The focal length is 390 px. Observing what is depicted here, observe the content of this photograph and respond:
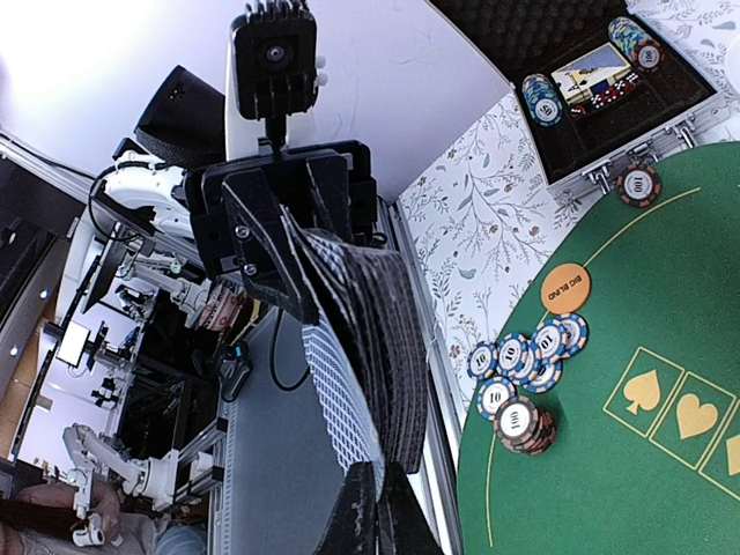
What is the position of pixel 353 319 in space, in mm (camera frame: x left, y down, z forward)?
(4, 9, 85)

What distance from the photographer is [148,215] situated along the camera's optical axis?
1.504ft

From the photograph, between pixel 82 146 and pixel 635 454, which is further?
pixel 82 146

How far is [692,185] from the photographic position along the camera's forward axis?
0.817 feet

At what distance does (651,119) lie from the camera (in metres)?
0.271

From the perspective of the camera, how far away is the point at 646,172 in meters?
0.278

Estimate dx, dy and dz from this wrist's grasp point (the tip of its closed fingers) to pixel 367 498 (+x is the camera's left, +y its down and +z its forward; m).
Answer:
(0.002, -0.006, -0.020)

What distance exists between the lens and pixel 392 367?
85mm

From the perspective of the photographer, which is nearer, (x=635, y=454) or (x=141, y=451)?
(x=635, y=454)

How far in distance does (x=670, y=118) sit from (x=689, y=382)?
0.733 feet

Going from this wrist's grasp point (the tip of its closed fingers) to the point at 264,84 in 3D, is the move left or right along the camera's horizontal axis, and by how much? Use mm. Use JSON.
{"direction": "left", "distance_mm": 48}

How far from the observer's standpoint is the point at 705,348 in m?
0.203

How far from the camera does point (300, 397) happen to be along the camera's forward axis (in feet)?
1.905

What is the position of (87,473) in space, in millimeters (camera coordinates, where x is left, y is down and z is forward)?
(568, 394, 574)

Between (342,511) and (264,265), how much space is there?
0.134 metres

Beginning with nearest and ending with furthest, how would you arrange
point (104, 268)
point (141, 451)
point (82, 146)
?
point (82, 146)
point (104, 268)
point (141, 451)

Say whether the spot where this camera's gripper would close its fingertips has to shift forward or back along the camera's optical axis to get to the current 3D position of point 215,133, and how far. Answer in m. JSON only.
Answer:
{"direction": "forward", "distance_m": 0.134}

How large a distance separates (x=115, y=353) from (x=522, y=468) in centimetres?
366.0

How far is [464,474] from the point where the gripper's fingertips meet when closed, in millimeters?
265

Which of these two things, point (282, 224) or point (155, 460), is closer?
point (282, 224)

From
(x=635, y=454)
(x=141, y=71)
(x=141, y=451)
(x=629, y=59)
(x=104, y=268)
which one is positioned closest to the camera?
(x=635, y=454)

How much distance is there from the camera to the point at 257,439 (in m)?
0.631

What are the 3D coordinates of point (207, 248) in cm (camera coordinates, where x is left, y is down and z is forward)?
(8.6, -1.4, 19.3)

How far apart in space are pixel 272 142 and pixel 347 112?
0.448 m

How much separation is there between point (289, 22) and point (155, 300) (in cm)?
394.7

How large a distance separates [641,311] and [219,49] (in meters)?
0.619

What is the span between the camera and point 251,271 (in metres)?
0.186
